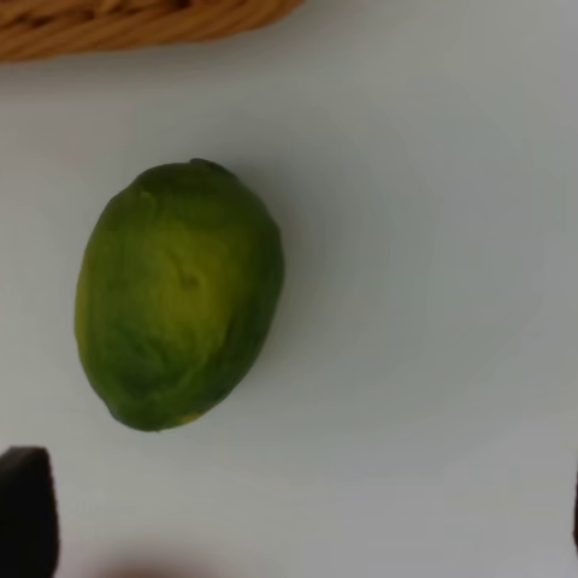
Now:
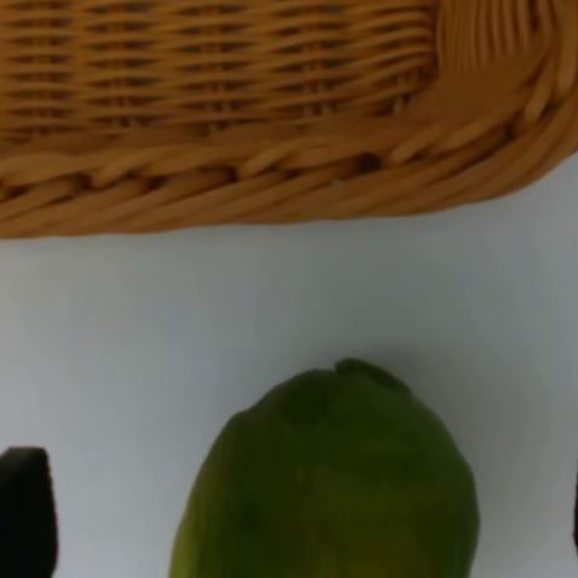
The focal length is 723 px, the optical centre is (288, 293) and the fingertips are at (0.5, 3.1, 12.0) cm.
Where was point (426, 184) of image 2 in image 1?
[220, 15]
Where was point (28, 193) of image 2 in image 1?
out of view
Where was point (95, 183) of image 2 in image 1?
out of view
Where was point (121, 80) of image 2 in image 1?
out of view
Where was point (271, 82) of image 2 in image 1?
out of view
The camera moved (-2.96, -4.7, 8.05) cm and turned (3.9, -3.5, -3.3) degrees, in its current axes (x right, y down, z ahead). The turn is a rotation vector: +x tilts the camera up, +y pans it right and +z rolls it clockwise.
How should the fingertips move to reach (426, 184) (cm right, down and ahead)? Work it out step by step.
In image 1: (220, 15)
Lens distortion: small
With the camera's turn undone = (220, 15) rotated by (-3.9, 3.5, 3.3) degrees = (280, 69)
Shift in x = 280 − 426 = -146 px
Pixels from centre = 280 − 288 = -8 px
Depth = (focal length × move right − pixels from centre × move ahead) / shift = (723 × (-2.96) − (-8) × 8.05) / (-146) = (-2140.08 − (-64.4)) / (-146) = -2075.68 / (-146) = 14.2 cm
Right of the camera = (x − centre x) × depth / focal length = (426 − 288) × 14.2 / 723 = 2.7 cm
Down from the camera = (y − centre y) × depth / focal length = (184 − 293) × 14.2 / 723 = -2.1 cm
Offset = (right, down, depth) − fingertips = (2.7, -2.1, 14.2) − (0.5, 3.1, 12.0) = (2.2, -5.2, 2.2) cm
Is that point where the fingertips would close? no
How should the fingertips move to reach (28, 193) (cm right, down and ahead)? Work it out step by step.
In image 1: out of view, so can't triangulate
Estimated depth ≈ 15.0 cm
Right of the camera = (x − centre x) × depth / focal length = (28 − 288) × 15.0 / 723 = -5.4 cm
Down from the camera = (y − centre y) × depth / focal length = (193 − 293) × 15.0 / 723 = -2.1 cm
Offset = (right, down, depth) − fingertips = (-5.4, -2.1, 15.0) − (0.5, 3.1, 12.0) = (-5.9, -5.2, 3.0) cm
Is that point where the fingertips would close? no
